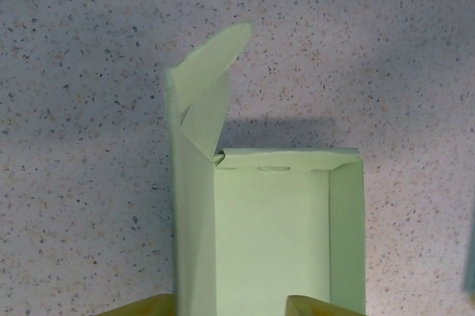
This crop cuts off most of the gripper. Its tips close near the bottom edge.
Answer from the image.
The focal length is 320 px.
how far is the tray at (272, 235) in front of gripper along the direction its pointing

145 millimetres.

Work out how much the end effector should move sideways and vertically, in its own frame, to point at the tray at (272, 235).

32 millimetres right, then 72 millimetres down.

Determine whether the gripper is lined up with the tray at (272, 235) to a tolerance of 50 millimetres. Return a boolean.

False

